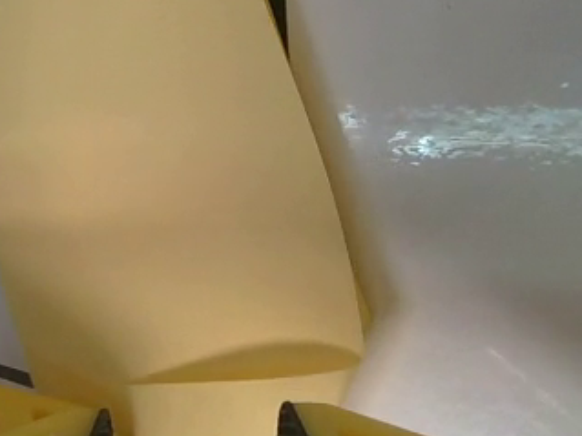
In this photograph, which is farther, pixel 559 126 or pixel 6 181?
pixel 6 181

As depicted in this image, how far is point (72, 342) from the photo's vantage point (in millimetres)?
168

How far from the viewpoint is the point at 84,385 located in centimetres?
16.8

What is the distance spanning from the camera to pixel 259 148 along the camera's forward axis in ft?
0.44

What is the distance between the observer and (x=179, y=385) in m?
0.15

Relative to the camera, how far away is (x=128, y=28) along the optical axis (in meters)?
0.14

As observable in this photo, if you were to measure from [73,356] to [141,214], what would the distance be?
4.4 centimetres

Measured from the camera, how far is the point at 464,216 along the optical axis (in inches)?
4.59

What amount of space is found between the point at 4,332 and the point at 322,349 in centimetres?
9.8

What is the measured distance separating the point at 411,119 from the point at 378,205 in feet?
0.05

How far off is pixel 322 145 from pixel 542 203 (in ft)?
0.12

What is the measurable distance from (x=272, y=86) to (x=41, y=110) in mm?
61

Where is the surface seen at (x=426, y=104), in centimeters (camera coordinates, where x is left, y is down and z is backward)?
(-2.1, -1.8, -11.7)

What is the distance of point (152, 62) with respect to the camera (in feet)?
0.46

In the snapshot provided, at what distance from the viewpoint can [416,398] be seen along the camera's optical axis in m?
0.13

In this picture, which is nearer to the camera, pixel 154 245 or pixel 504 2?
pixel 504 2

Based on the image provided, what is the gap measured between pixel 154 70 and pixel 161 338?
0.184 ft

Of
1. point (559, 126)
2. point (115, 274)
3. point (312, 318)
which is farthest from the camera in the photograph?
point (115, 274)

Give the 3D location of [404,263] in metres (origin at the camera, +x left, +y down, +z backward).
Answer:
(-0.018, 0.007, -0.123)

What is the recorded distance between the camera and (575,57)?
0.10 metres

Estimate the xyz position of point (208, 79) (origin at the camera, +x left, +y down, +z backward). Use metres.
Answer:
(0.016, -0.026, -0.135)

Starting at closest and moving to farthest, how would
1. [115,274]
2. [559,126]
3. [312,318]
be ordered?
[559,126], [312,318], [115,274]

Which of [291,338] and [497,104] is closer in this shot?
[497,104]
